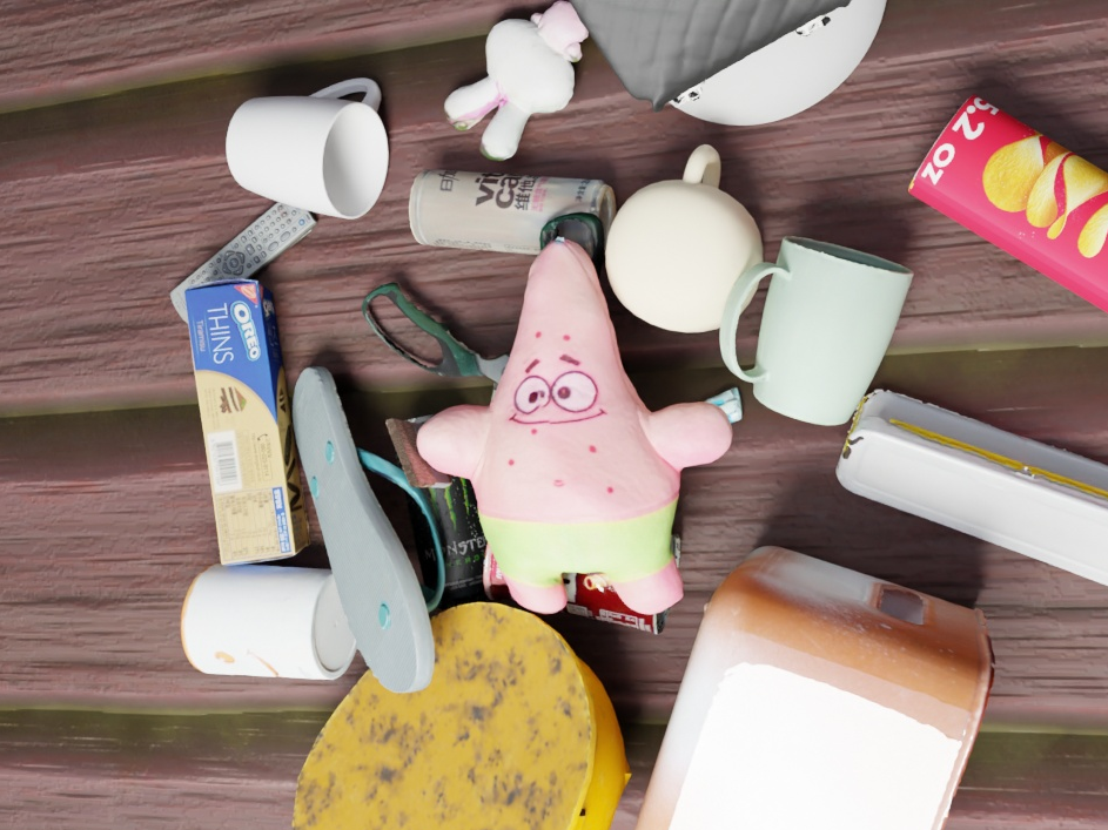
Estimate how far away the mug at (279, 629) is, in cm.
80.2
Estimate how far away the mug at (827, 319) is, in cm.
67.4
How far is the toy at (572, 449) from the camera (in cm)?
66.4
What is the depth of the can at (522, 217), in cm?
74.6
